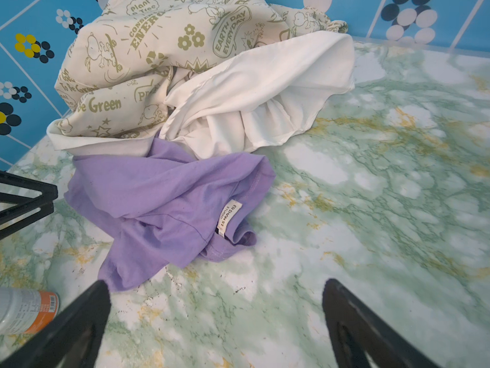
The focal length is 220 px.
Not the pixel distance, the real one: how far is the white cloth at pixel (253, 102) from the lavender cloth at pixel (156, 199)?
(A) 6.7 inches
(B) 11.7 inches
(A) 6.7 inches
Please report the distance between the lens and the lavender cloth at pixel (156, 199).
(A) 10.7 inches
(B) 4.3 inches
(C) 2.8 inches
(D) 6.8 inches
(A) 10.7 inches
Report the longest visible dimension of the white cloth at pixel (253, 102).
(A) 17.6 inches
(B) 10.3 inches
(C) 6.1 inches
(B) 10.3 inches
